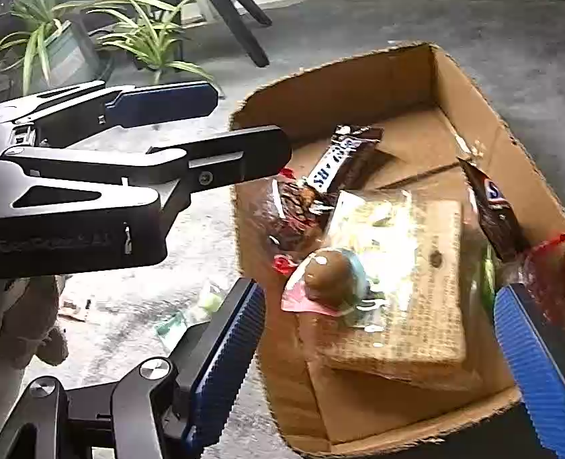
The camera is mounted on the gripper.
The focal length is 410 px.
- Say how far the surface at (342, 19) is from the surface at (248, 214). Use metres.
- 0.316 metres
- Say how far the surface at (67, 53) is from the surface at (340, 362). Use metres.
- 0.520 metres
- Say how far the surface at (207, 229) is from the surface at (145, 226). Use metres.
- 0.234 metres
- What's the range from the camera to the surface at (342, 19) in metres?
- 0.447 metres
